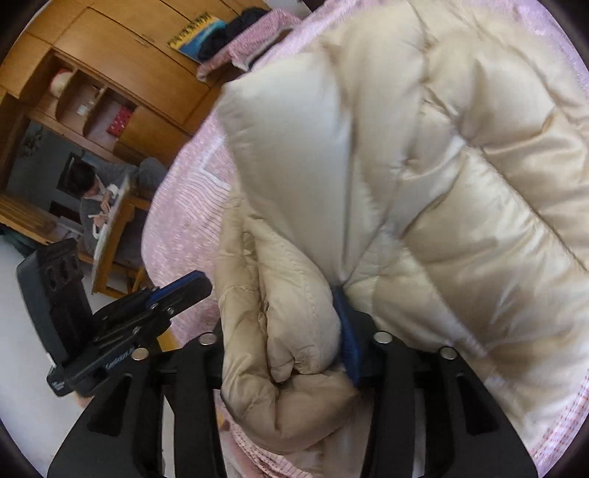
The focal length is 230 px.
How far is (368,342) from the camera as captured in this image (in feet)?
0.26

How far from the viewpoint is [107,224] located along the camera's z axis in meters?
0.83

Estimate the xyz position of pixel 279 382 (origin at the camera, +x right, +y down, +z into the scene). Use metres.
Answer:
(-0.005, 0.056, 0.079)

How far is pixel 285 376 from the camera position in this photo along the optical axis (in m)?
0.08

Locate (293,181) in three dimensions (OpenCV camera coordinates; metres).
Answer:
(0.000, -0.026, 0.095)

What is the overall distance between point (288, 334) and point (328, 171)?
0.217ft

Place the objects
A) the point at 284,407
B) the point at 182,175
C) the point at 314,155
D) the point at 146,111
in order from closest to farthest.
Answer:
the point at 284,407, the point at 314,155, the point at 182,175, the point at 146,111

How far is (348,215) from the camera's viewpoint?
9.6 centimetres

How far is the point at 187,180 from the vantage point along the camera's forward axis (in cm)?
47.3

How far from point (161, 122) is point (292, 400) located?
6.179ft

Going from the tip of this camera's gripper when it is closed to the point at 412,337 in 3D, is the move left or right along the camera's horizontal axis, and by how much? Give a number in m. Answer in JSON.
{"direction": "right", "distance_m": 0.053}

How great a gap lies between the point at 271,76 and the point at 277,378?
122 millimetres

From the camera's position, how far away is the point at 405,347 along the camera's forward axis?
0.07 metres

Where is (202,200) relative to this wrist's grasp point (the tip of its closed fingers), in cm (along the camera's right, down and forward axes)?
(-17.0, -11.3, 26.7)

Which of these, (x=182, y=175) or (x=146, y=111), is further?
(x=146, y=111)

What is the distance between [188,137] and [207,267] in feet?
5.40

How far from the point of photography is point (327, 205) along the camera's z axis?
0.10 meters

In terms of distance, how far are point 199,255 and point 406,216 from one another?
322 millimetres

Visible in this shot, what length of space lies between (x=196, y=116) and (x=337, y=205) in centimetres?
184.4

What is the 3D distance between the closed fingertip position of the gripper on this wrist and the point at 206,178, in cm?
37.6

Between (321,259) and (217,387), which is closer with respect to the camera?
(217,387)

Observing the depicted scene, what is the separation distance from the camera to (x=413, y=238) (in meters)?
0.09

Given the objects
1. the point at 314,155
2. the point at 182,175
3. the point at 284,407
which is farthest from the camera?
the point at 182,175

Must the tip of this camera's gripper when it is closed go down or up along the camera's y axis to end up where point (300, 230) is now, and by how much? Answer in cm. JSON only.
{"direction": "up", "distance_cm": 4.2}

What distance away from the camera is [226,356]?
7.3cm

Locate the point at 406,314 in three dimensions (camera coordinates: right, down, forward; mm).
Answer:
(49, 32, 87)
